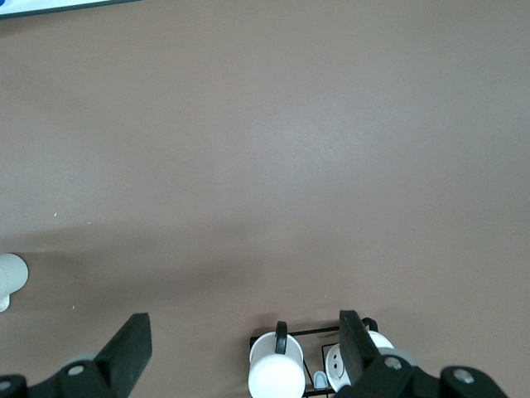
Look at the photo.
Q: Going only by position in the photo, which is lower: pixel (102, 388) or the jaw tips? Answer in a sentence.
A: In the photo, pixel (102, 388) appears lower than the jaw tips.
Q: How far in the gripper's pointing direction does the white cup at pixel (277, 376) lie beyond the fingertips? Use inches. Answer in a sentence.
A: In the pointing direction, the distance still to close between the jaws and the white cup at pixel (277, 376) is 11.1 inches.
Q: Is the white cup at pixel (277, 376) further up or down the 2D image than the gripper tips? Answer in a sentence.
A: In the 2D image, the white cup at pixel (277, 376) appears further down.
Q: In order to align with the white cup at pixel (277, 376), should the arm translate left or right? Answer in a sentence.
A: The side of the gripper that the white cup at pixel (277, 376) is on is the right.
